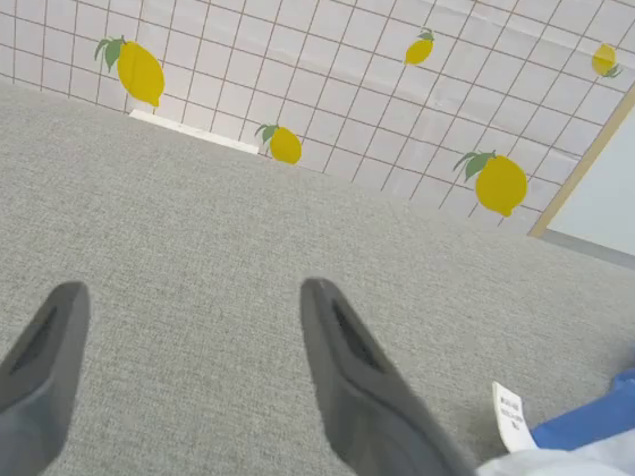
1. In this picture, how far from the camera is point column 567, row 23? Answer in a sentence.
The distance between the lens and point column 567, row 23 is 815 mm.
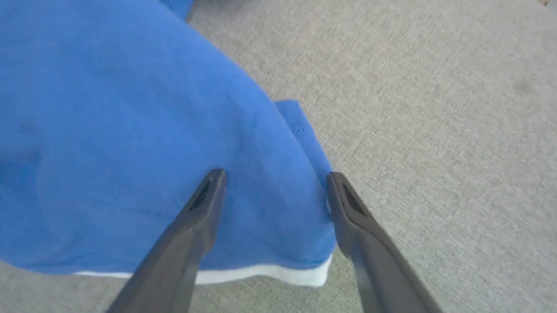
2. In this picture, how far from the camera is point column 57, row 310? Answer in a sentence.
The distance between the lens and point column 57, row 310 is 108 mm.
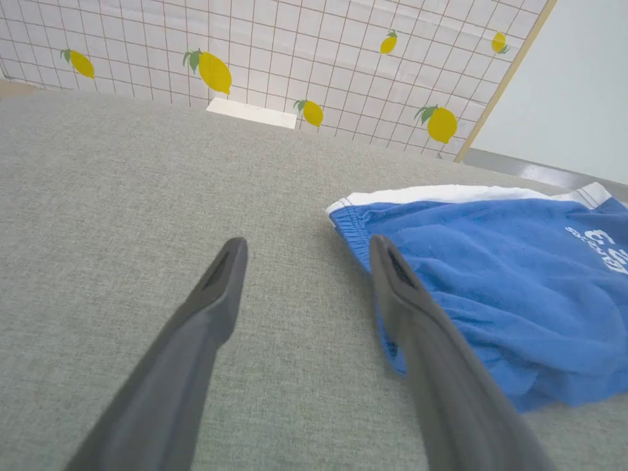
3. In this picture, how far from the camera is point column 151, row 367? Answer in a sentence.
The distance between the lens and point column 151, row 367 is 64 mm.
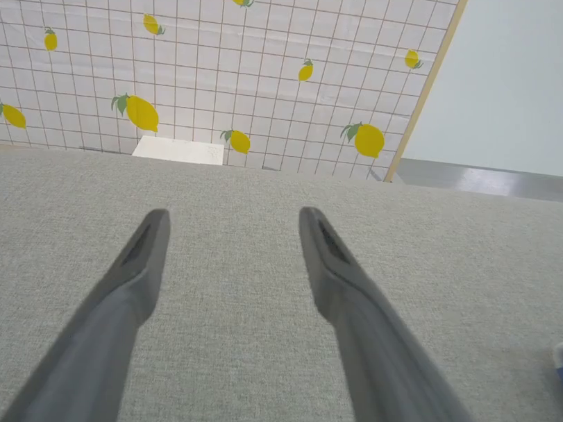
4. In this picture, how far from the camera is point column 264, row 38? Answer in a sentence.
The distance between the lens and point column 264, row 38 is 725 mm.
